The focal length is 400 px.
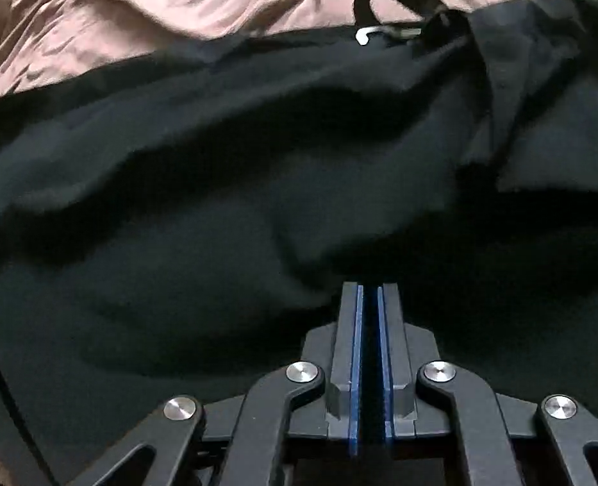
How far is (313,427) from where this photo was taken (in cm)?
7.2

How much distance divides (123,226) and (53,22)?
417mm

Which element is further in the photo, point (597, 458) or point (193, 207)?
point (193, 207)

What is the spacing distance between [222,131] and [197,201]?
0.028m

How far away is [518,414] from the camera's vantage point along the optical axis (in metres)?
0.067

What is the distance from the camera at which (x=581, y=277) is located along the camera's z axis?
0.110 m

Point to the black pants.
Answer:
[309, 160]

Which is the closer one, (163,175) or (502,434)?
(502,434)

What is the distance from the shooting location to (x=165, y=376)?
151 mm

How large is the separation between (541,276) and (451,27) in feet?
0.314

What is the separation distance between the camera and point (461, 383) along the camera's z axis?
2.91 inches

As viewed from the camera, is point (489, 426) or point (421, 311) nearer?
point (489, 426)

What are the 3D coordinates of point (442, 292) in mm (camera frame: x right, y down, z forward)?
(45, 16, 125)

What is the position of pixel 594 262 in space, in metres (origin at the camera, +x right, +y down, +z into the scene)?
(0.094, 0.009, 0.108)

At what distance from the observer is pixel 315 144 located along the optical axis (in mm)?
141

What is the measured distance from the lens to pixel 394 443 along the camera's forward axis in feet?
0.229

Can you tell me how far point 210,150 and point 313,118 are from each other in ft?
0.134

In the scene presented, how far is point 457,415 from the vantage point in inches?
2.60
